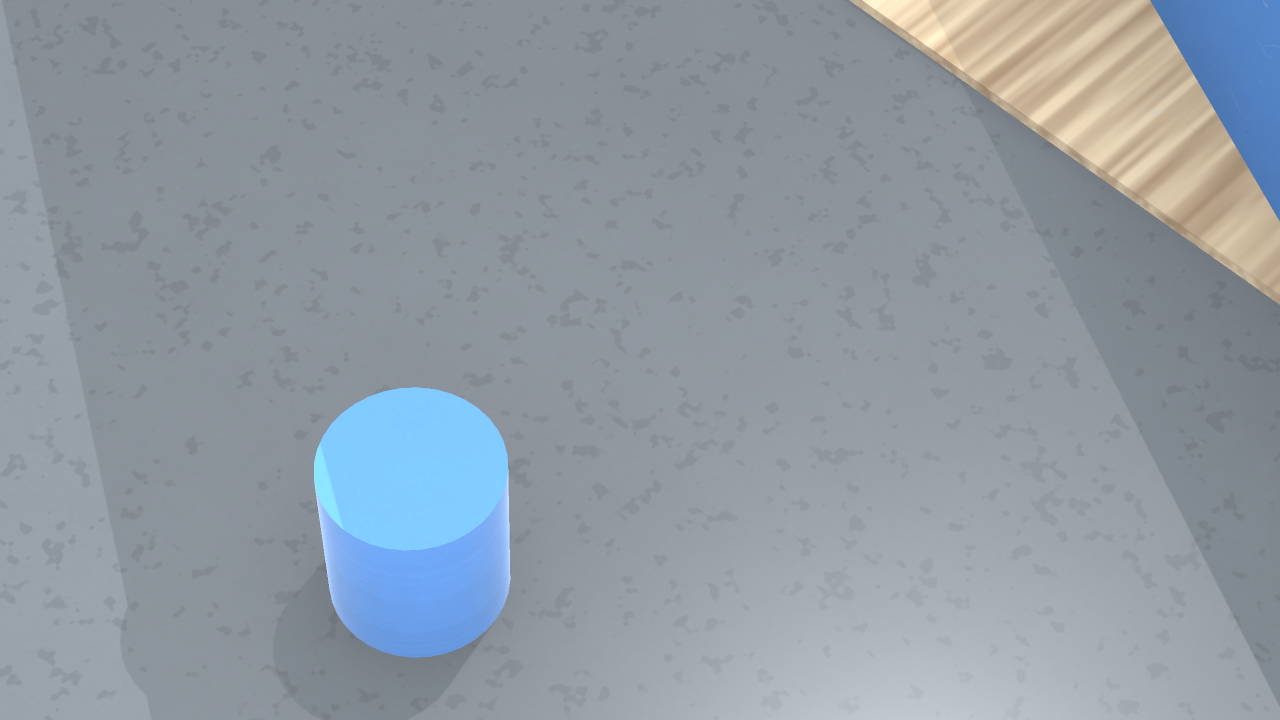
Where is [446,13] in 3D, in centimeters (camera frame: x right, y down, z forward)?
(-3.1, -5.5, 37.9)

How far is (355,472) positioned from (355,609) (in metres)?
0.021

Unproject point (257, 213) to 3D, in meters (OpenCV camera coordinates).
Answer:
(-0.057, -0.022, 0.354)

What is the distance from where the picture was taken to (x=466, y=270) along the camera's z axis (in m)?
0.349

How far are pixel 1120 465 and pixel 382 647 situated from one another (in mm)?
106

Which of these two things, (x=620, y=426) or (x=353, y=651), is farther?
(x=620, y=426)

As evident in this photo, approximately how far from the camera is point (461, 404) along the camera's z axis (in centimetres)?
30.2

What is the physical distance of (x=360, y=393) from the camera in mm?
336

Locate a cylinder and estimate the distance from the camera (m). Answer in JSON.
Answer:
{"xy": [414, 520], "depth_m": 0.292}

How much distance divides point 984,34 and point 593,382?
9.1cm

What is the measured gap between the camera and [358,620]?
0.308 metres

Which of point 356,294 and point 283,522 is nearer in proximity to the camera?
point 283,522

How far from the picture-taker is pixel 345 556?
29.6 cm

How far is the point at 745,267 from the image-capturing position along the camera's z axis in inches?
13.82

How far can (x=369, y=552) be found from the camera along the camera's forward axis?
0.956 feet

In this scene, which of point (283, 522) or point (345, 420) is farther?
point (283, 522)

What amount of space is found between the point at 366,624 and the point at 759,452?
0.061 metres

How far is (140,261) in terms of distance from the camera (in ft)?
1.141
